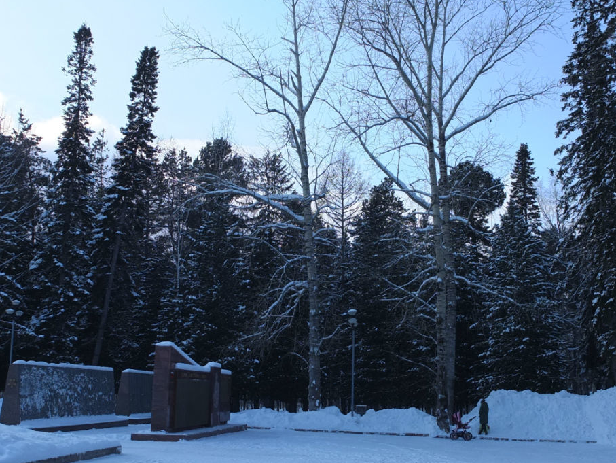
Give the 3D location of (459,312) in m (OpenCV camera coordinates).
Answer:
(10.26, 5.48, 40.52)

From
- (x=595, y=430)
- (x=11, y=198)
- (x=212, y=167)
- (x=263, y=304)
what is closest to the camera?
(x=595, y=430)

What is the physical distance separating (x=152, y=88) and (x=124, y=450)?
105 ft

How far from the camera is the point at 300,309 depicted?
30.7 meters

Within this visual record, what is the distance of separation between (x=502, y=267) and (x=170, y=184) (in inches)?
1040

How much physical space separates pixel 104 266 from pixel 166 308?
20.2 feet

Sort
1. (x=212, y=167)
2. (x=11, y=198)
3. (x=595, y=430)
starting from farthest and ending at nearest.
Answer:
(x=11, y=198), (x=212, y=167), (x=595, y=430)

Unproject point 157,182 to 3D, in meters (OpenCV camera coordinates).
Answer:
(-11.62, -3.78, 48.02)

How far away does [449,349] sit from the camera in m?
21.1

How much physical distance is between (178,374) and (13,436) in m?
7.71

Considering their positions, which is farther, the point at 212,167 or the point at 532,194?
the point at 532,194

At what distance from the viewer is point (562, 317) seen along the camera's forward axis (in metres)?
36.8

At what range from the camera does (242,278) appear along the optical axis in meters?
43.3

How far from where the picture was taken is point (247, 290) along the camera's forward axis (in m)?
42.4

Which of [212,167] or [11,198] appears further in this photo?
[11,198]

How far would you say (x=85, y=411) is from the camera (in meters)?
21.7

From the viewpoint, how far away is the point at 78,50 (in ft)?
134

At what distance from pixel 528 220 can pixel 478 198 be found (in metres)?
25.0

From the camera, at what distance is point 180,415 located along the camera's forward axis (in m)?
18.4

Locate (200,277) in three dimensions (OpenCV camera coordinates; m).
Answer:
(-7.51, 3.21, 43.11)

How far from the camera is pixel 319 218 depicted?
101 ft

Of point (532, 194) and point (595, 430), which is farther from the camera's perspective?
point (532, 194)

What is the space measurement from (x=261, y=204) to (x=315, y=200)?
3705 millimetres
